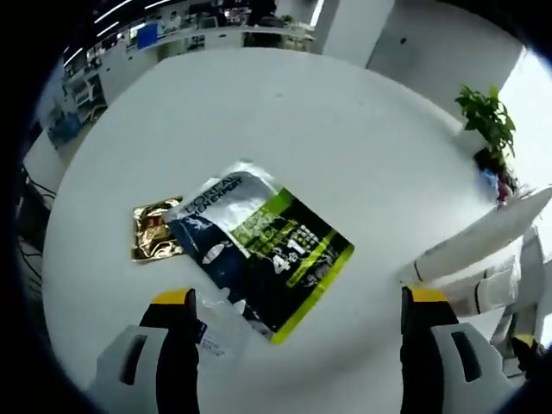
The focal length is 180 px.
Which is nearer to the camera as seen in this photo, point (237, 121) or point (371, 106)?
point (237, 121)

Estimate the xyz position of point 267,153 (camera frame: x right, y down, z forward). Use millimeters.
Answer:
(-33, -73, 216)

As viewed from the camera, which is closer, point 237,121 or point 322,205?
point 322,205

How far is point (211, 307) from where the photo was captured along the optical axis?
0.125 meters

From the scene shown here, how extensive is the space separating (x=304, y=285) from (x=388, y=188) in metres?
0.178

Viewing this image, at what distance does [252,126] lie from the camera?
236mm

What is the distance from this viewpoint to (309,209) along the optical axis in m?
0.186

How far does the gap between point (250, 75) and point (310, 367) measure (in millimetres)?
528

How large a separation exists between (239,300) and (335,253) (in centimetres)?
9.8

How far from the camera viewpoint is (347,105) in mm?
337

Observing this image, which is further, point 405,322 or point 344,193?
point 344,193

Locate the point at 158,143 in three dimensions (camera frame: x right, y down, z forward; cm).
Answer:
(-19.3, -9.8, 19.2)

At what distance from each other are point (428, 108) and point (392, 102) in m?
0.476

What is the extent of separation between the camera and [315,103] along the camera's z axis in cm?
30.9

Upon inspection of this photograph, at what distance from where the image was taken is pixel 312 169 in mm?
217

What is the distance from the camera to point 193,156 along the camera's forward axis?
0.192 metres

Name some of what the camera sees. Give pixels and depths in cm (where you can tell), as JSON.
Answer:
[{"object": "white round worktop", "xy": [345, 164], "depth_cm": 23.5}, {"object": "gold foil sachet", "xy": [155, 228], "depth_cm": 14.1}, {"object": "small clear packet", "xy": [220, 328]}]

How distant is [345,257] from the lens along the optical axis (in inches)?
6.69
